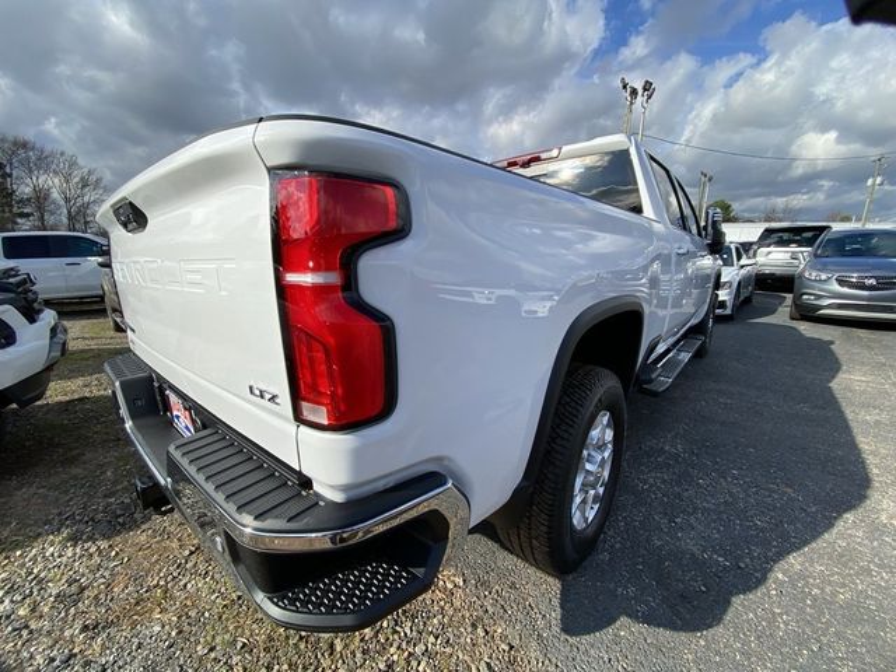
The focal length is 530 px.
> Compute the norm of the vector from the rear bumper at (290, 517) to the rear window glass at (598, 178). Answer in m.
roughly 2.834 meters
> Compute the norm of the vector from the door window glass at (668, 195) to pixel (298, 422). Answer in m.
roughly 3.286 meters
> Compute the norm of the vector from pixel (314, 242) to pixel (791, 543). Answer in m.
roughly 2.516 meters
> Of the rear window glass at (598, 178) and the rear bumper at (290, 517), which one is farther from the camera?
the rear window glass
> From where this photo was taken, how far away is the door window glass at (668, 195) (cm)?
roughly 369.7 centimeters
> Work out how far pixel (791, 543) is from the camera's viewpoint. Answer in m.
roughly 2.411 meters
